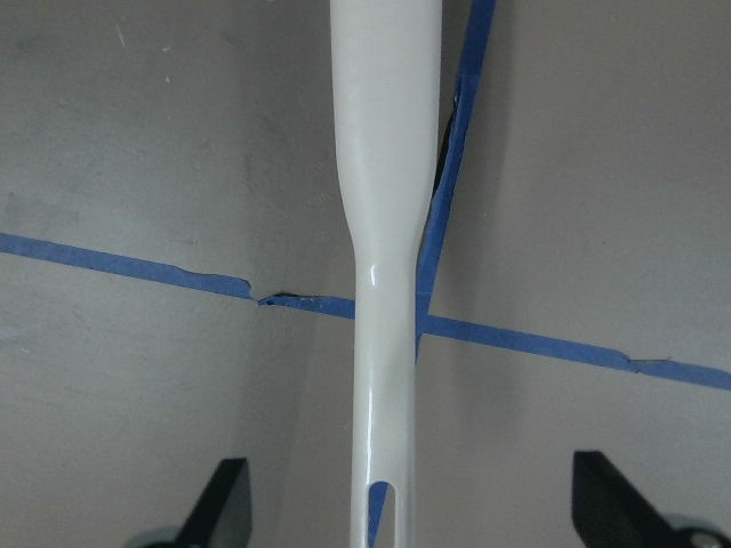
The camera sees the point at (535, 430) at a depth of 276mm.
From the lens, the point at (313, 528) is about 298mm away.
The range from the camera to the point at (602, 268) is 252mm.
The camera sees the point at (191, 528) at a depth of 111mm.
